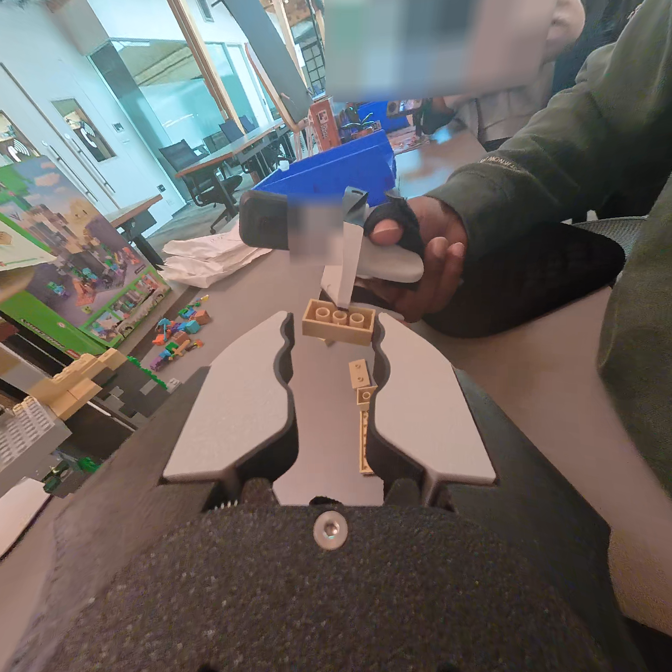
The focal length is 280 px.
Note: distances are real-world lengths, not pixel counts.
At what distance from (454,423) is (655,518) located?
0.511 ft

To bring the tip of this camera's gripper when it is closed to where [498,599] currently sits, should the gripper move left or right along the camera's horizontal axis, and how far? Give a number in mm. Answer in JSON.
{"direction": "right", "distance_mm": 26}

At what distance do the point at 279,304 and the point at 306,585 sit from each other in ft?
1.263

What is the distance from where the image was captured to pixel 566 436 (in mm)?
176

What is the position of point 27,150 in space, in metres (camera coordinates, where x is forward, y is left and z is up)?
(3.692, 4.040, 2.432)

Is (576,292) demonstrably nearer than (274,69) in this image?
Yes

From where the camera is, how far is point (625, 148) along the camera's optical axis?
0.236m

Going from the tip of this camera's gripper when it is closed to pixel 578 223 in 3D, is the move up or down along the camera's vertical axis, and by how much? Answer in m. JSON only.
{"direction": "up", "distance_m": 0.110}

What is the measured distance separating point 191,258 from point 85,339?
9.24 inches

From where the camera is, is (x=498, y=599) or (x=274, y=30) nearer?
(x=498, y=599)

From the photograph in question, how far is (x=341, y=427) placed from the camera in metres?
0.231

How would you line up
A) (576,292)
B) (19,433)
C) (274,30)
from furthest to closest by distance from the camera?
(274,30) > (576,292) > (19,433)

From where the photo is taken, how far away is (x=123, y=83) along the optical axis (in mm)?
4646

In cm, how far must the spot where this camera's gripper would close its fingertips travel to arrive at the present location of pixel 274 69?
110.8

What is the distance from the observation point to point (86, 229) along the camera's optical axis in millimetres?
478

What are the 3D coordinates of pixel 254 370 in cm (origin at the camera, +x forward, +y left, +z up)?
(9.0, 2.6, -1.1)

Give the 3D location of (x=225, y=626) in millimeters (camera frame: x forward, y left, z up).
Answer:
(39, 15, -40)

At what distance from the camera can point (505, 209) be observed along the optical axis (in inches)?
9.36

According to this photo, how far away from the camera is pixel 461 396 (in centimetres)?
8.2

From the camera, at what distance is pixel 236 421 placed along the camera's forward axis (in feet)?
0.239

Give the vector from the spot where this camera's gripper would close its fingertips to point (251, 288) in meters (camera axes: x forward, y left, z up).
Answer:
(0.335, 0.142, 0.071)

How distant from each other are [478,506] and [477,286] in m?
0.250

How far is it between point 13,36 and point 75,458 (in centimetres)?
655.3

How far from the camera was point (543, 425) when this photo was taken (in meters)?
0.184

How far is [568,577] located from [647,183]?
0.377m

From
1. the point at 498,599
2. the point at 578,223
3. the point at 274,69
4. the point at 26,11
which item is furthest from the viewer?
the point at 26,11
